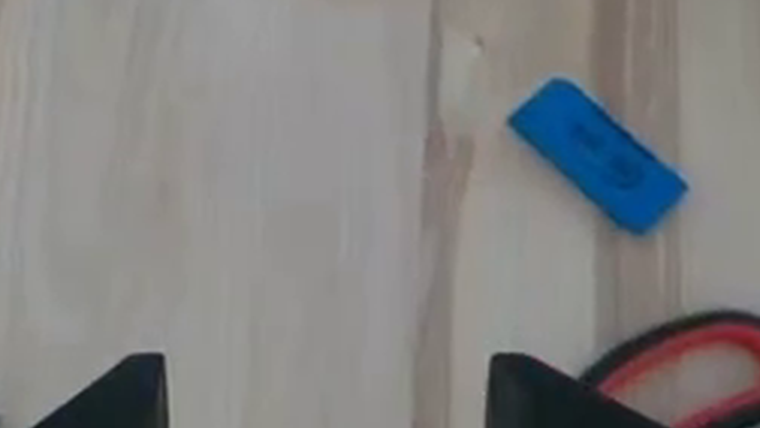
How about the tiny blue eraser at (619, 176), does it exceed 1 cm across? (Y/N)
Y

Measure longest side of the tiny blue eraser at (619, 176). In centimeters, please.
~4.9 cm

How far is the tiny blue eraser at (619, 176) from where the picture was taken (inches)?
~10.5 in

